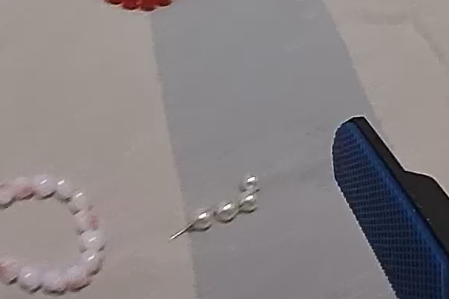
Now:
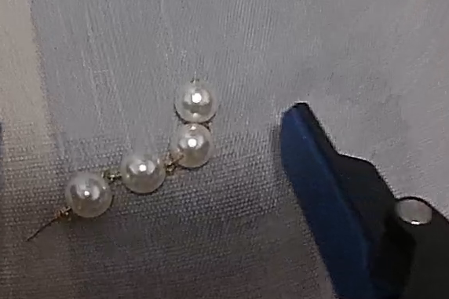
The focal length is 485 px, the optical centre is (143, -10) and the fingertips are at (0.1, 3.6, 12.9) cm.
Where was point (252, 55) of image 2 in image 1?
[279, 163]
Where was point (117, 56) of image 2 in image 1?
[213, 160]
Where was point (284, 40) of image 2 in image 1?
[297, 156]
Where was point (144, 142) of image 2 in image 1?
[226, 197]
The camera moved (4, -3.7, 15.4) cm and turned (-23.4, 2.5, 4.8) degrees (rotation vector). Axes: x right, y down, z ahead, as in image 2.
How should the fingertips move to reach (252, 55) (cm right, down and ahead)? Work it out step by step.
In image 1: (279, 163)
Lens distortion: too large to triangulate
Depth ~ 13.9 cm
Right of the camera = (x - centre x) * depth / focal length = (252 - 143) * 13.9 / 485 = 3.1 cm
Down from the camera = (y - centre y) * depth / focal length = (55 - (-10)) * 13.9 / 485 = 1.9 cm
From the fingertips = (right, down, depth) - fingertips = (3.1, 1.9, 13.9) - (0.1, 3.6, 12.9) = (3.0, -1.7, 1.0) cm
Would closing now pinch that exact spot? maybe
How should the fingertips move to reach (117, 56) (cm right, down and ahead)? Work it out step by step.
In image 1: (213, 160)
Lens distortion: too large to triangulate
Depth ~ 13.7 cm
Right of the camera = (x - centre x) * depth / focal length = (117 - 143) * 13.7 / 485 = -0.7 cm
Down from the camera = (y - centre y) * depth / focal length = (56 - (-10)) * 13.7 / 485 = 1.9 cm
From the fingertips = (right, down, depth) - fingertips = (-0.7, 1.9, 13.7) - (0.1, 3.6, 12.9) = (-0.8, -1.7, 0.8) cm
Would closing now pinch that exact spot? maybe
